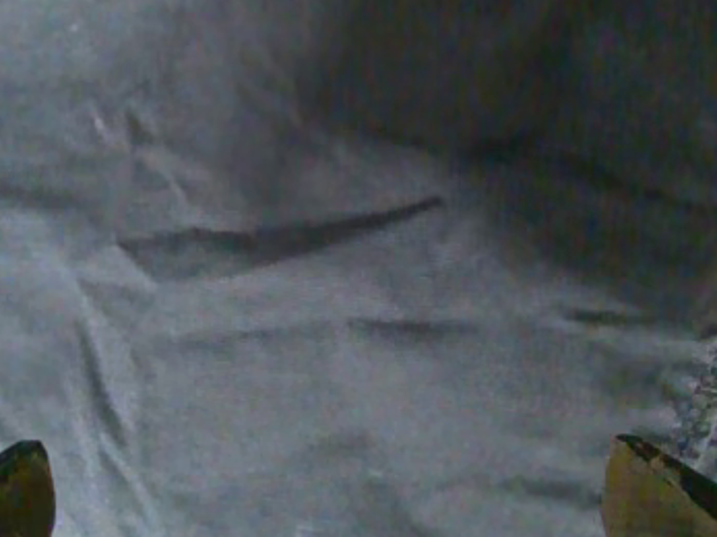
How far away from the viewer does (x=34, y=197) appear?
163 mm

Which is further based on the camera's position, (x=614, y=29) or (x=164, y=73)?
(x=164, y=73)

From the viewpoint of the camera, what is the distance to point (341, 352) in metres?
0.154

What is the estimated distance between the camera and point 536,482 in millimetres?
150

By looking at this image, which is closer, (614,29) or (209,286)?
(614,29)

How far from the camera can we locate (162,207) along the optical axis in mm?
156

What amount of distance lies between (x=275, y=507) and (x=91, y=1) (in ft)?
0.421

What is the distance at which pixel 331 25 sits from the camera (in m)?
0.140

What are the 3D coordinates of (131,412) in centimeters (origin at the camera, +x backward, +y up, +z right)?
(-16.9, -3.7, -5.8)

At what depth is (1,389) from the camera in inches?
6.97

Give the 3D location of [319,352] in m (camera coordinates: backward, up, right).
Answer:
(-0.155, -0.019, -0.009)

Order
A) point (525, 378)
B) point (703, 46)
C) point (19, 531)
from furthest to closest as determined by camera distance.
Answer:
point (525, 378) → point (703, 46) → point (19, 531)

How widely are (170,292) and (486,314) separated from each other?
74mm

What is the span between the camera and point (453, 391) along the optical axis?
15.0 centimetres

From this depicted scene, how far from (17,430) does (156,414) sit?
44 mm

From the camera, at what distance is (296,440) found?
16.1 centimetres

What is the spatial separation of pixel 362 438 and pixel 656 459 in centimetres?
8.2

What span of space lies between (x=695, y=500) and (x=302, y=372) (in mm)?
96

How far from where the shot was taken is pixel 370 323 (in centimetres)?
15.1

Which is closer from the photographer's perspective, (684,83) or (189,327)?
(684,83)

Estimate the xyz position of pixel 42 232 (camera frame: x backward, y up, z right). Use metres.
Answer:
(-0.165, 0.009, -0.080)

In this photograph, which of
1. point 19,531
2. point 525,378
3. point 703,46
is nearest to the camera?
point 19,531

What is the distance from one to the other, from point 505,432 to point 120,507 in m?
0.102
